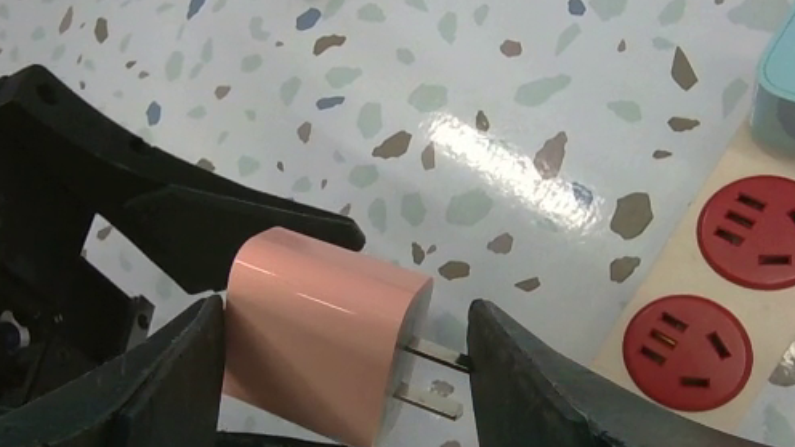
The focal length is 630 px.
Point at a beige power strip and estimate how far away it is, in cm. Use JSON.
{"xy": [774, 314], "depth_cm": 19.1}
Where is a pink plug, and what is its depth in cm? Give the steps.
Location: (326, 318)
Endpoints: (316, 431), (373, 259)
Apparent span = sqrt((373 - 316)^2 + (431 - 259)^2) = 181 px
True span: about 4.2 cm
Distance = focal length * true span / apparent span = 630 * 4.2 / 181 = 14.6 cm
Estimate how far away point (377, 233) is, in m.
0.295
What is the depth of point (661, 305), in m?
0.205
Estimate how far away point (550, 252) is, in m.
0.256
